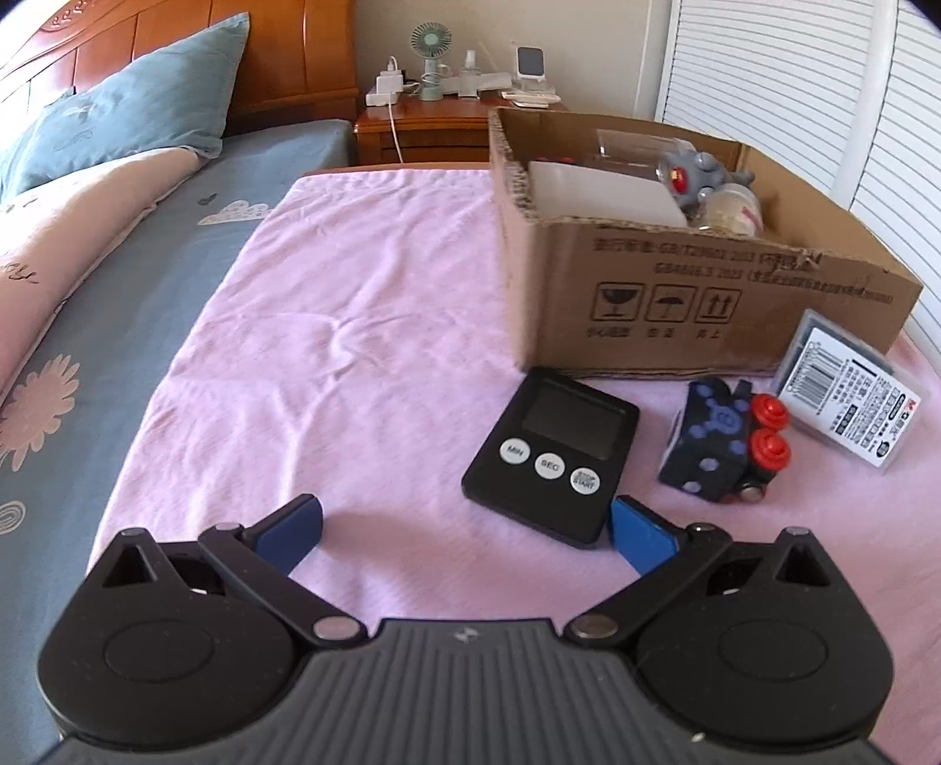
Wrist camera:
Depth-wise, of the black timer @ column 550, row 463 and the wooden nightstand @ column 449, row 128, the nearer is the black timer.
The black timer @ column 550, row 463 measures 5 cm across.
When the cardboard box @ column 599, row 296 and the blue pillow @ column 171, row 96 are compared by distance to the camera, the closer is the cardboard box.
